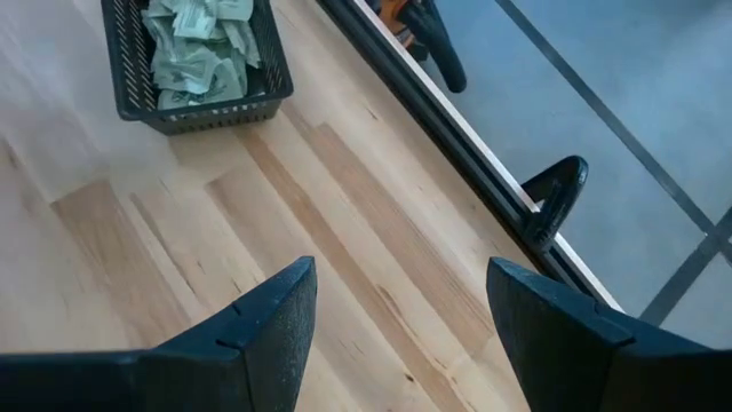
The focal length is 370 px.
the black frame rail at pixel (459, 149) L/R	right
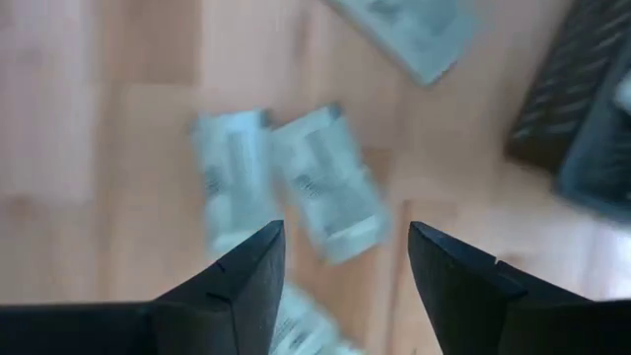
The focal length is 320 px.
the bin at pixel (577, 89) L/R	right
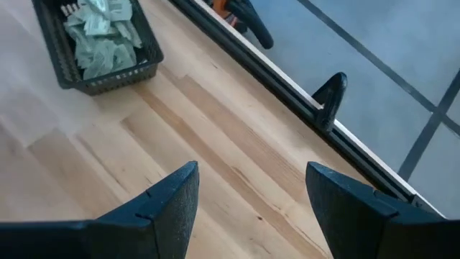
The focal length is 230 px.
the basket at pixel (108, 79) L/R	left
